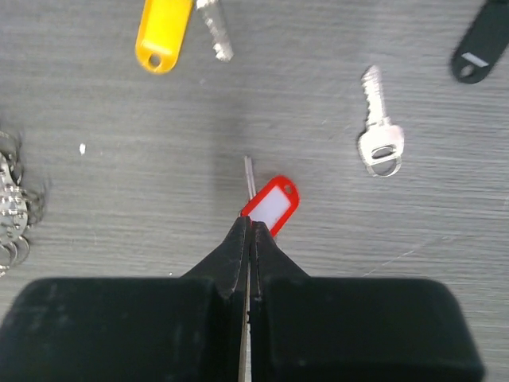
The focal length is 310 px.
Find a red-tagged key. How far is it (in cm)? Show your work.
Location: (273, 206)
Edges: (259, 192), (289, 216)
Apparent size = sqrt((289 - 259)^2 + (216 - 192)^2) = 38 px
True size ≈ 2.0 cm
Depth = focal length * true size / apparent size = 310 * 2.0 / 38 = 16.3 cm
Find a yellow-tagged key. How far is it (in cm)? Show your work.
Location: (165, 17)
Edges: (139, 28), (182, 39)
Apparent size = sqrt((182 - 139)^2 + (39 - 28)^2) = 44 px
True size ≈ 2.2 cm
Depth = focal length * true size / apparent size = 310 * 2.2 / 44 = 15.5 cm
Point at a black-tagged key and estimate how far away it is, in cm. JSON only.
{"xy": [478, 53], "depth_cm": 15.7}
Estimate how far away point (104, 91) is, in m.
0.169
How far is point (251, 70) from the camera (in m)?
0.164
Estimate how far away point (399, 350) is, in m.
0.030
